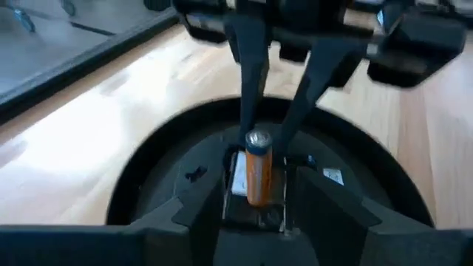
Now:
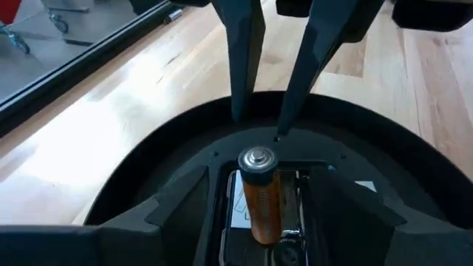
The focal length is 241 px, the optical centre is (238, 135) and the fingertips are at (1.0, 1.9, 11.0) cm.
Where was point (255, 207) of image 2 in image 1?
[252, 172]
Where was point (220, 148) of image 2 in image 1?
[226, 134]
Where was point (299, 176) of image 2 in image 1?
[286, 163]
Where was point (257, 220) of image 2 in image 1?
[252, 184]
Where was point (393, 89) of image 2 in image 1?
[373, 106]
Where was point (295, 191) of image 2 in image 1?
[282, 172]
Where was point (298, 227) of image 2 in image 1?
[281, 197]
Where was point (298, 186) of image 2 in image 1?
[285, 169]
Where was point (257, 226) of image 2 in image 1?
[251, 189]
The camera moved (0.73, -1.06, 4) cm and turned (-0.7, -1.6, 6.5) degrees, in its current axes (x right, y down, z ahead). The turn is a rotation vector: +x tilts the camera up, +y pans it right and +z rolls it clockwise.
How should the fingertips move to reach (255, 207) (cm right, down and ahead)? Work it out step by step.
Match in image 1: (252, 172)
Lens distortion: small
With the camera's turn undone = (252, 172) rotated by (0.7, 1.6, -6.5) degrees = (263, 167)
Shift in y = 167 - 207 = -40 px
Pixels from centre = 167 - 135 = 32 px
Depth = (focal length · move down - pixels from centre · move ahead) / shift = (241 · (-1.06) - 32 · 4) / (-40) = (-255.46 - 128) / (-40) = -383.46 / (-40) = 9.6 cm
Right of the camera = (x - centre x) · depth / focal length = (255 - 238) · 9.6 / 241 = 0.7 cm
Down from the camera = (y - centre y) · depth / focal length = (207 - 135) · 9.6 / 241 = 2.9 cm
From the fingertips = (right, down, depth) - fingertips = (0.7, 2.9, 9.6) - (1.0, 1.9, 11.0) = (-0.3, 1.0, -1.4) cm
If I closed now, would that point be between the fingertips? yes
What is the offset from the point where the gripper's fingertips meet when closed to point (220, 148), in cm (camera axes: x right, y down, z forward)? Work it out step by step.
Match in image 1: (226, 134)
Lens distortion: small
With the camera's turn undone = (226, 134) rotated by (0.7, 1.6, -6.5) degrees = (233, 132)
Shift in y = 132 - 148 = -16 px
Pixels from centre = 132 - 135 = -3 px
Depth = (focal length · move down - pixels from centre · move ahead) / shift = (241 · (-1.06) - (-3) · 4) / (-16) = (-255.46 - (-12)) / (-16) = -243.46 / (-16) = 15.2 cm
Right of the camera = (x - centre x) · depth / focal length = (220 - 238) · 15.2 / 241 = -1.1 cm
Down from the camera = (y - centre y) · depth / focal length = (148 - 135) · 15.2 / 241 = 0.8 cm
From the fingertips = (right, down, depth) - fingertips = (-1.1, 0.8, 15.2) - (1.0, 1.9, 11.0) = (-2.1, -1.1, 4.2) cm
If I closed now, would that point be between the fingertips? no
